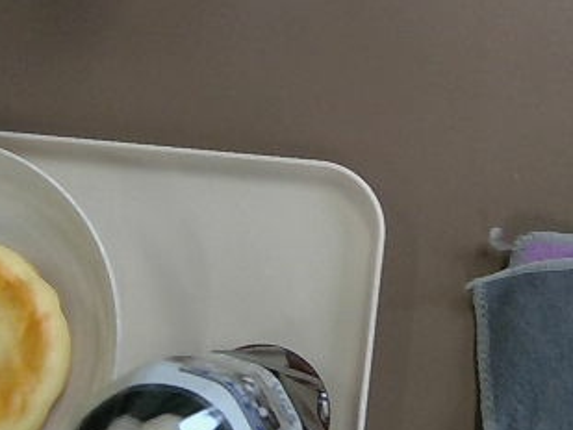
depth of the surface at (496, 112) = 414 mm
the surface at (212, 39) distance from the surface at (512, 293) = 196 mm
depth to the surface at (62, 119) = 444 mm
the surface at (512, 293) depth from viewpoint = 394 mm
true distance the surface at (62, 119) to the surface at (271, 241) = 126 mm
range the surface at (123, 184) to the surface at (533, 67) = 212 mm
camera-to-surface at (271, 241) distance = 419 mm
